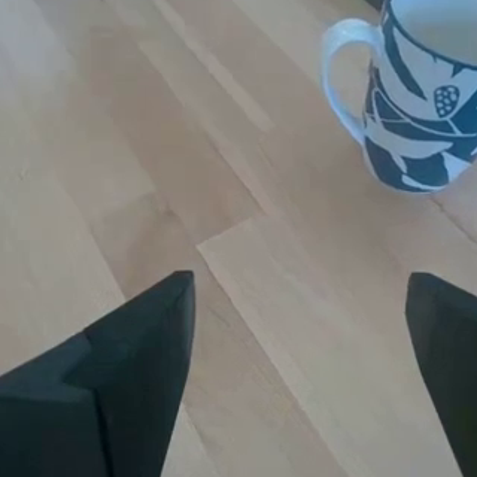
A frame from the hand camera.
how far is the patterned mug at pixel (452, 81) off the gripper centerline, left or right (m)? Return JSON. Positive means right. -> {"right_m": 0.079}
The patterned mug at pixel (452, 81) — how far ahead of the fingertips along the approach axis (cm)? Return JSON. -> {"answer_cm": 13.3}
